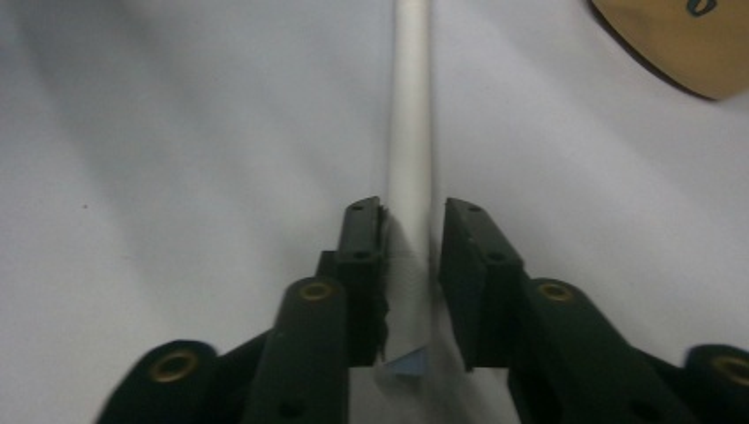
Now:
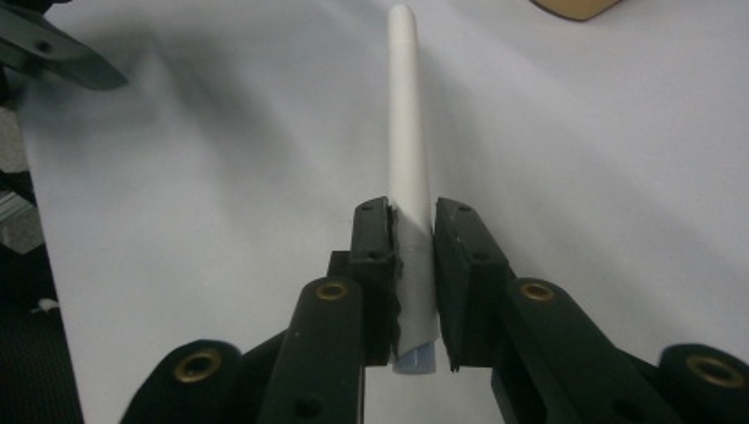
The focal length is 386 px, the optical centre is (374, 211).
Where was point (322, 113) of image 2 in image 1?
[294, 211]
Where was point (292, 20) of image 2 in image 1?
[240, 19]
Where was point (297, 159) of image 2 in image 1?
[245, 307]
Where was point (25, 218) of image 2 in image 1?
out of view
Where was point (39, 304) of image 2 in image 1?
out of view
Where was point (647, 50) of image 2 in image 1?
out of view
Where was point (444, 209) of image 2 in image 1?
on the gripper
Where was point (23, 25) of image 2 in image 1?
moved
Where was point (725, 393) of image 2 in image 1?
on the gripper
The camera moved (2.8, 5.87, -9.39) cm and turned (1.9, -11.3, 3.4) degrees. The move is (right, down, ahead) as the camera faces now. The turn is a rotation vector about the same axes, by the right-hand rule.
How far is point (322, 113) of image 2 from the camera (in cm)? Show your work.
Match in image 1: (294, 211)
Lens distortion: small
Without the rotation = (294, 211) rotated by (-1.9, 11.3, -3.4) degrees = (372, 226)
Parallax in y = 226 - 113 = 113 px
Pixels from centre = 226 - 211 = 15 px
Depth = (focal length × move down - pixels from centre × move ahead) / parallax = (386 × 5.87 - 15 × (-9.39)) / 113 = (2265.82 - (-140.85)) / 113 = 2406.67 / 113 = 21.3 cm
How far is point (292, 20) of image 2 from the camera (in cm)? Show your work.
Match in image 1: (240, 19)
Lens distortion: small
Without the rotation = (240, 19) rotated by (-1.9, 11.3, -3.4) degrees = (312, 49)
Parallax in y = 49 - 20 = 29 px
Pixels from centre = 49 - 211 = -162 px
Depth = (focal length × move down - pixels from centre × move ahead) / parallax = (386 × 5.87 - (-162) × (-9.39)) / 29 = (2265.82 - 1521.18) / 29 = 744.64 / 29 = 25.7 cm
